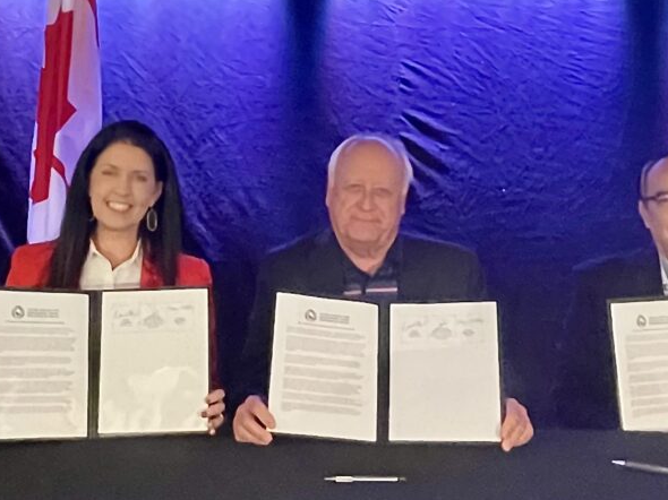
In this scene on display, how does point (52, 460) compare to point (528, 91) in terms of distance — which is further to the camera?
point (528, 91)

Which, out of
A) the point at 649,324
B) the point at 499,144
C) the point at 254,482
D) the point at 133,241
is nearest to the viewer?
the point at 254,482

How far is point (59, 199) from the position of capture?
123 inches

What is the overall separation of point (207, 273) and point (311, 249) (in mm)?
293

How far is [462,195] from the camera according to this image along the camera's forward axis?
12.4 ft

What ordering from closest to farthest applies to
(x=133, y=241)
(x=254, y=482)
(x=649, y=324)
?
(x=254, y=482) < (x=649, y=324) < (x=133, y=241)

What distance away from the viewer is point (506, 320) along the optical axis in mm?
3785

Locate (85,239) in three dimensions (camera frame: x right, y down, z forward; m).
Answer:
(-0.59, -0.03, 2.35)

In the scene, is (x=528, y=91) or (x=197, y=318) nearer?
(x=197, y=318)

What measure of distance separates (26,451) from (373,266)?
118 centimetres

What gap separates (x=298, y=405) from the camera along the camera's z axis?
1.77m

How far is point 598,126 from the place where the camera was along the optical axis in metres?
3.79

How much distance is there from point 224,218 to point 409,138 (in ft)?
2.58

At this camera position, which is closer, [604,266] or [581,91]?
[604,266]

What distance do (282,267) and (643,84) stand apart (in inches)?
76.6

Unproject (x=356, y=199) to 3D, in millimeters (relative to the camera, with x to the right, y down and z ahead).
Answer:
(58, -132, 2535)

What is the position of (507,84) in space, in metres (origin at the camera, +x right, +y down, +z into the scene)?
(0.69, -0.66, 3.82)

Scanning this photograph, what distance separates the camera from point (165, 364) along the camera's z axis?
5.75 feet

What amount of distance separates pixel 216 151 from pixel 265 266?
130 centimetres

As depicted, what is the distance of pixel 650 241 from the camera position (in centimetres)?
363

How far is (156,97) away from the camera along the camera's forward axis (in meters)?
3.85

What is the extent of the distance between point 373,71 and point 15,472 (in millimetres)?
2576

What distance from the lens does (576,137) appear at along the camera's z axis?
149 inches
